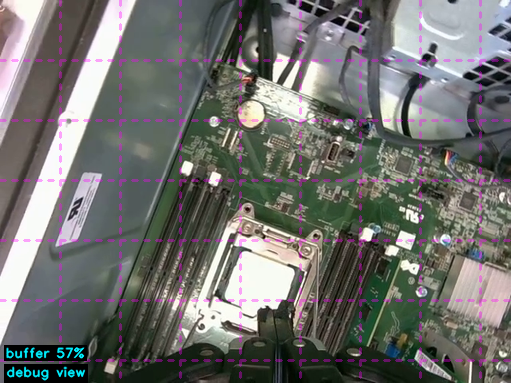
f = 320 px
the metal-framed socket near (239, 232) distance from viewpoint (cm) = 23
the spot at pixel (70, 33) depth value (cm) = 8
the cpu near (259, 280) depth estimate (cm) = 23
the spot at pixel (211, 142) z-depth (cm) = 24
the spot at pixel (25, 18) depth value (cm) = 8
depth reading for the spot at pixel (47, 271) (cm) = 12
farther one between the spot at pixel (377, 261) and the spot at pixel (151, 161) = spot at pixel (377, 261)
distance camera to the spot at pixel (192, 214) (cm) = 23
